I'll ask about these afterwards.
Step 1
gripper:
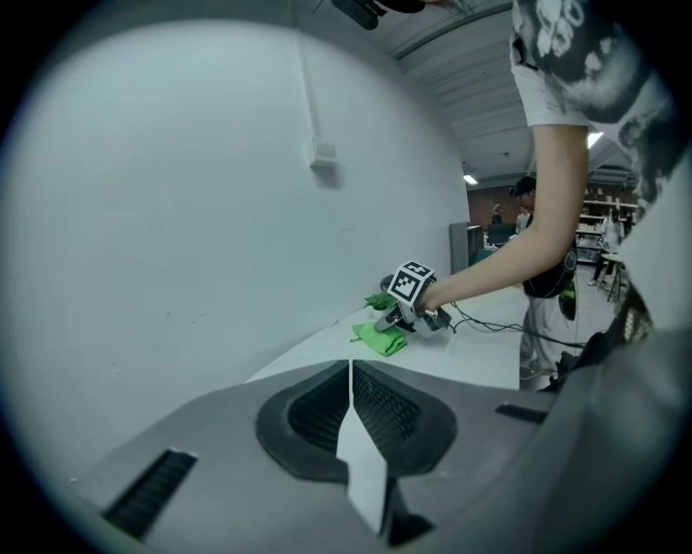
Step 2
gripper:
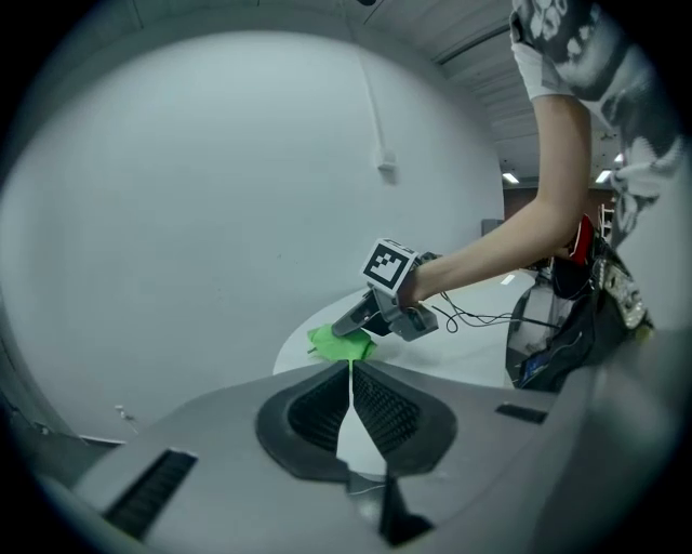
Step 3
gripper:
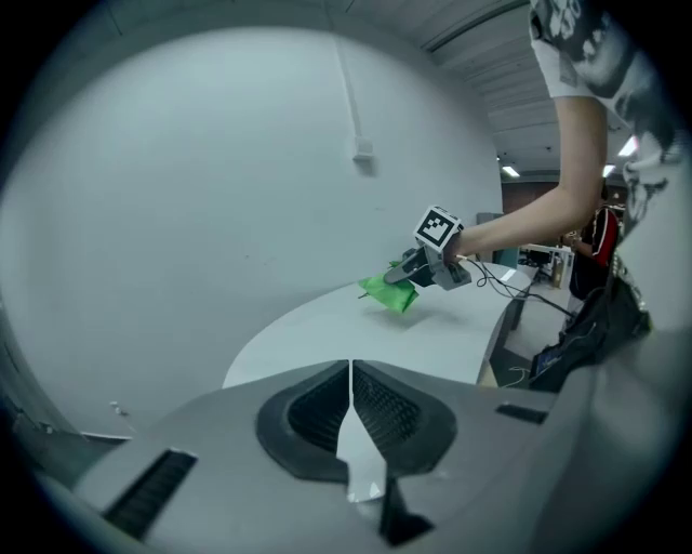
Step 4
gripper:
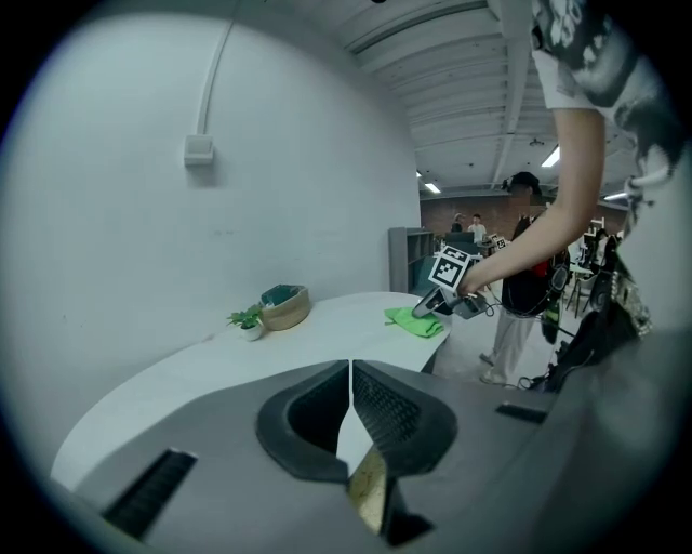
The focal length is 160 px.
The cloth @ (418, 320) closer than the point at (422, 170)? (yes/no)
yes

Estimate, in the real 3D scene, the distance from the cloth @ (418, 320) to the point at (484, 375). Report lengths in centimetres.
145.1

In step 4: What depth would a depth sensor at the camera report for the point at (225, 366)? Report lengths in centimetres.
31.0

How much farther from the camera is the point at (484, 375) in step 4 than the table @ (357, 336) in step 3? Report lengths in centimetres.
68.8

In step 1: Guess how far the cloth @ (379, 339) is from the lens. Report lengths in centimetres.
40.9

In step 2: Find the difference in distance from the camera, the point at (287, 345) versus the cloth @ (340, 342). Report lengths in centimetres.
12.8

